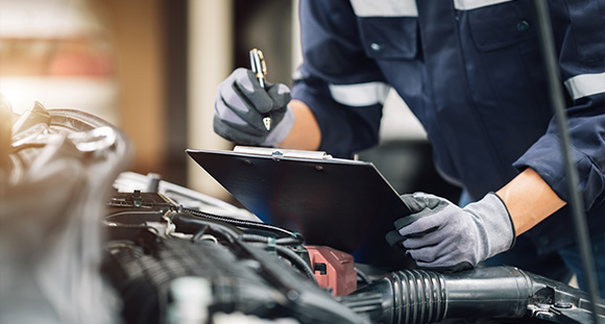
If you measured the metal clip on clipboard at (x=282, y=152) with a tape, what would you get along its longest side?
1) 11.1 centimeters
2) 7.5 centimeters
1)
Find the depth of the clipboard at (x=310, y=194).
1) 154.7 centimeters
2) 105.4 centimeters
2)
